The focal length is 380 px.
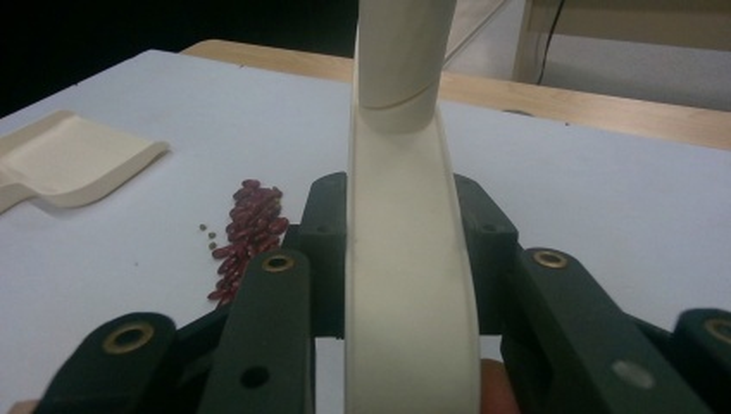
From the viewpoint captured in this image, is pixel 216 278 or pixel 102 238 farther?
pixel 102 238

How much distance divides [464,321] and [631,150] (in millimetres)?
304

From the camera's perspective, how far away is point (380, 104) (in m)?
0.101

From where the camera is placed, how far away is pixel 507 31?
219.3 cm

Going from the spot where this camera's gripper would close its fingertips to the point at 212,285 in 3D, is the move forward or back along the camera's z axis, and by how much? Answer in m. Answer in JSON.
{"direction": "forward", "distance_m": 0.130}

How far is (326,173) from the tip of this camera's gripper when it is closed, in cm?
21.0

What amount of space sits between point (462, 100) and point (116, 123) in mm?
389

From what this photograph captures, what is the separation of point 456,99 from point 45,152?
1.440 feet

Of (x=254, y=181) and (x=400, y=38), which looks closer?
(x=400, y=38)

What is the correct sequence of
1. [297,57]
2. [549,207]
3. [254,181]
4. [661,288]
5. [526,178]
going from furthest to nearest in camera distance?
1. [297,57]
2. [254,181]
3. [526,178]
4. [549,207]
5. [661,288]

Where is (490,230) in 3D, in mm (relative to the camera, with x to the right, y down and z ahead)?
(27, 5, 80)

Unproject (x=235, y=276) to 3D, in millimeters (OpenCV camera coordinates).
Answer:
(-84, 45, 242)

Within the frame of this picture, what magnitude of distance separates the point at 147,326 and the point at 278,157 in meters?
0.289

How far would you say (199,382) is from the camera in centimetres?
6.4

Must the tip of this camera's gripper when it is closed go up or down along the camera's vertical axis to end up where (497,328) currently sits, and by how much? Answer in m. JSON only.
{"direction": "down", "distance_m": 0.020}

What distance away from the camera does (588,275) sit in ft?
0.226

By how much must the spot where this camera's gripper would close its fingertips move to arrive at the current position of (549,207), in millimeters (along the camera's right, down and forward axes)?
(120, -6, 150)

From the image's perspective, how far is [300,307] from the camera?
6.2cm

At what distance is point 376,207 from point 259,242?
0.192 m

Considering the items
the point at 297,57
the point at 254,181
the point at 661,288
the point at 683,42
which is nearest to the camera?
the point at 661,288

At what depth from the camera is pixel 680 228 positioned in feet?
0.778

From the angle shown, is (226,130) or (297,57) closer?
(226,130)

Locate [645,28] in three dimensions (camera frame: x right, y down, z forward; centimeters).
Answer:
(85.9, -54.6, 113.9)

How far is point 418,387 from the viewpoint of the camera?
0.213 ft

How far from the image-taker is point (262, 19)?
4.078 ft

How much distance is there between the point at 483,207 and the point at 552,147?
0.854 feet

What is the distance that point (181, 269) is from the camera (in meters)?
0.255
